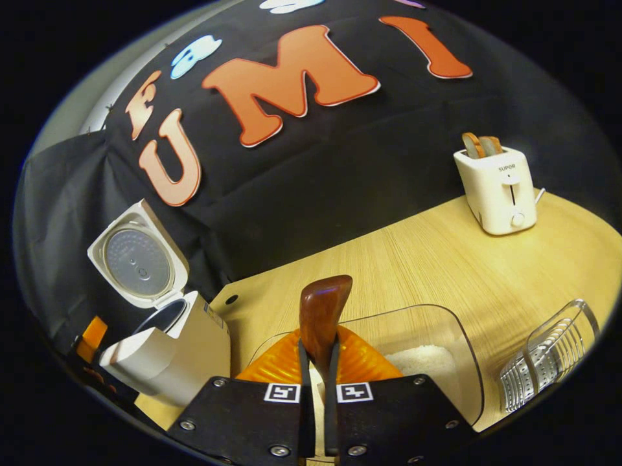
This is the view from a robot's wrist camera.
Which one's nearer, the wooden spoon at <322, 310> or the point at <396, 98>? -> the wooden spoon at <322, 310>
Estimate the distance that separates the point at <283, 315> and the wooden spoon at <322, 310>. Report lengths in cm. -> 41.3 centimeters
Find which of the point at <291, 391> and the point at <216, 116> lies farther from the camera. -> the point at <216, 116>
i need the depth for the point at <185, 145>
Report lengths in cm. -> 50.5 centimeters
